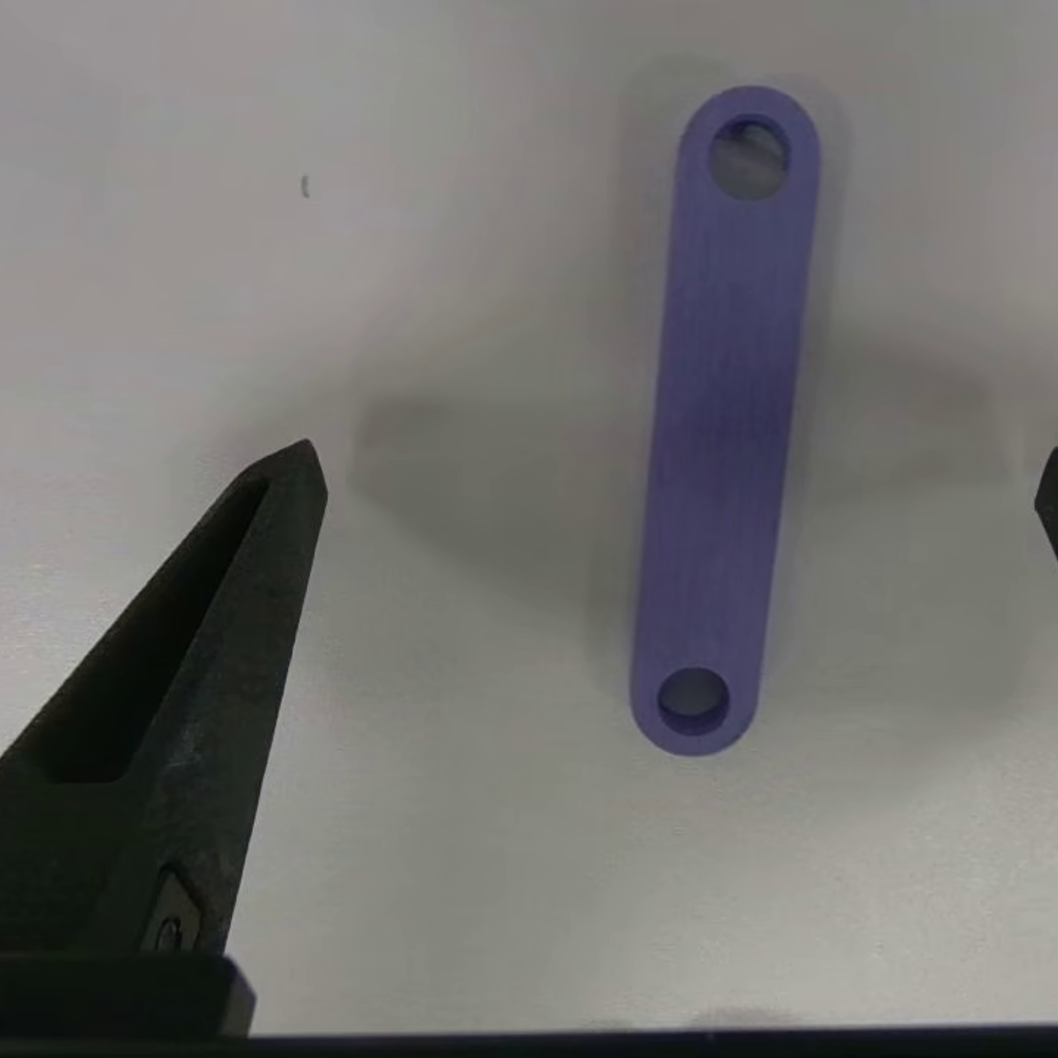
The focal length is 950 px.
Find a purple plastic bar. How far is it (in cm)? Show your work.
Position in the image: (741, 237)
Edge pixels: (683, 752), (757, 86)
Size in pixels = √((757 - 683)² + (752 - 86)²) = 670 px
Real size ≈ 8.7 cm
Distance from the camera = focal length · real size / size in pixels = 950 · 8.7 / 670 = 12.3 cm
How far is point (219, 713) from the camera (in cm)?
8.7
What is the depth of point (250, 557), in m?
0.097
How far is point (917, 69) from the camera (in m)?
0.121
